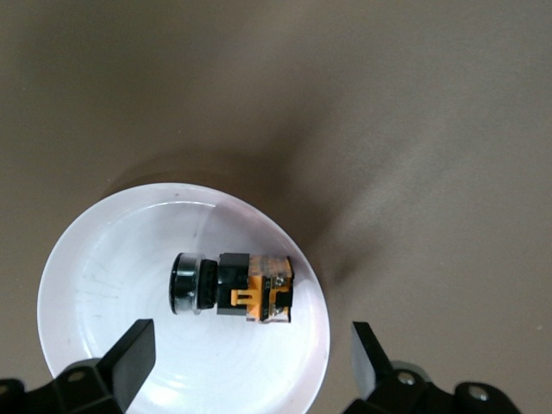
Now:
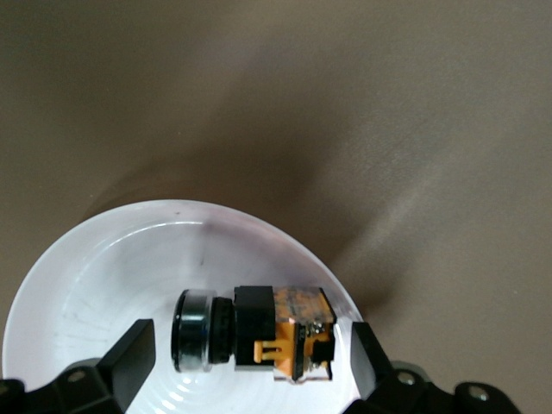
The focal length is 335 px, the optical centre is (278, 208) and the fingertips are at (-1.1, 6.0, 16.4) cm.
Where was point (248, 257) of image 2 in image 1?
[232, 230]
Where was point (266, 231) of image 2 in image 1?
[246, 210]
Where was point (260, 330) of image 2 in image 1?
[236, 282]
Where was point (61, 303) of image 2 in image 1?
[82, 266]
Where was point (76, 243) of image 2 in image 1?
[94, 218]
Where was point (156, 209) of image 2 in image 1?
[159, 190]
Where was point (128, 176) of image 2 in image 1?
[138, 165]
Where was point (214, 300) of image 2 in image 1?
[202, 261]
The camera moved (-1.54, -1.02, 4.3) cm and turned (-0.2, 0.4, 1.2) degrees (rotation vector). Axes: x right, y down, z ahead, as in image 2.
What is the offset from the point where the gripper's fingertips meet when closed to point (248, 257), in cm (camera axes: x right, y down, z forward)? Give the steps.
In image 1: (232, 230)
Lens distortion: small
Without the rotation = (232, 230) rotated by (0.2, -0.4, -1.2) degrees = (230, 230)
Disparity in y = 230 - 257 = -27 px
Pixels from centre = 230 - 208 = 22 px
Depth = (focal length · move down - pixels from centre · move ahead) / disparity = (335 · (-1.02) - 22 · 4.3) / (-27) = (-341.7 - 94.6) / (-27) = -436.3 / (-27) = 16.2 cm
Right of the camera = (x - centre x) · depth / focal length = (248 - 278) · 16.2 / 335 = -1.5 cm
Down from the camera = (y - centre y) · depth / focal length = (257 - 208) · 16.2 / 335 = 2.4 cm
Offset = (right, down, depth) - fingertips = (-1.5, 2.4, 16.2) - (-1.1, 6.0, 16.4) = (-0.4, -3.6, -0.2) cm
Between the fingers? no
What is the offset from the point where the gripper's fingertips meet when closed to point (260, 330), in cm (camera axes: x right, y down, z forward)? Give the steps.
In image 1: (236, 282)
Lens distortion: small
Without the rotation = (236, 282) rotated by (0.2, -0.4, -1.2) degrees = (235, 282)
Disparity in y = 282 - 330 = -48 px
Pixels from centre = 282 - 208 = 74 px
Depth = (focal length · move down - pixels from centre · move ahead) / disparity = (335 · (-1.02) - 74 · 4.3) / (-48) = (-341.7 - 318.2) / (-48) = -659.9 / (-48) = 13.7 cm
Right of the camera = (x - centre x) · depth / focal length = (260 - 278) · 13.7 / 335 = -0.7 cm
Down from the camera = (y - centre y) · depth / focal length = (330 - 208) · 13.7 / 335 = 5.0 cm
Offset = (right, down, depth) - fingertips = (-0.7, 5.0, 13.7) - (-1.1, 6.0, 16.4) = (0.4, -1.0, -2.7) cm
Between the fingers? maybe
